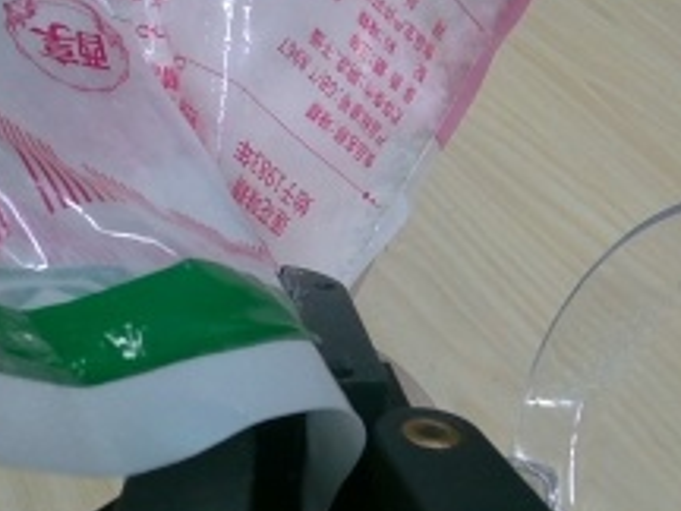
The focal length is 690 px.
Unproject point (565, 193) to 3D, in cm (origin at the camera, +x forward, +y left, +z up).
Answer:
(35.8, -10.7, 2.9)

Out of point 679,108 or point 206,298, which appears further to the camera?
point 679,108

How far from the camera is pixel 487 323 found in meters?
0.305

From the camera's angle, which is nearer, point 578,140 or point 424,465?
point 424,465

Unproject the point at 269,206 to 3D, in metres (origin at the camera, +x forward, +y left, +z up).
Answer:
(0.148, 0.016, 0.010)

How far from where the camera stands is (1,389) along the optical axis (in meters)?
0.071

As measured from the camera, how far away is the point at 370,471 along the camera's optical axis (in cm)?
7.7

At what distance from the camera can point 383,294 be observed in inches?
12.05

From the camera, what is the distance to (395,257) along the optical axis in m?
0.320

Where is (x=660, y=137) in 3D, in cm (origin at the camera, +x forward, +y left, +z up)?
(39.2, -16.2, 6.1)

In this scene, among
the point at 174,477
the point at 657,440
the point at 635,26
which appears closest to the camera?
the point at 174,477

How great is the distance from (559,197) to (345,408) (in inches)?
11.75

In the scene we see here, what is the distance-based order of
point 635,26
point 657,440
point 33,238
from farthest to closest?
point 635,26
point 657,440
point 33,238

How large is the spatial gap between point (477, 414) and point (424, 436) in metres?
0.210

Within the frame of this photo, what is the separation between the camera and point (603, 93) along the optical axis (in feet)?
1.341

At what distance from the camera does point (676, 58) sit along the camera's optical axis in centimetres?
43.6

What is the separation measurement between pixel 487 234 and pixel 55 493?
21.9cm

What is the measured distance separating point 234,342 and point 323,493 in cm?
2.1

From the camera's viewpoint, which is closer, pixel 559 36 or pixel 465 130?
pixel 465 130

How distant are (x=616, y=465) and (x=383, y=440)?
229mm

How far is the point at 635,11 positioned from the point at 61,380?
47.0 cm

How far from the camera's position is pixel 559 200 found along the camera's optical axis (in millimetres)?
355

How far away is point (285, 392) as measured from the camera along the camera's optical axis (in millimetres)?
76
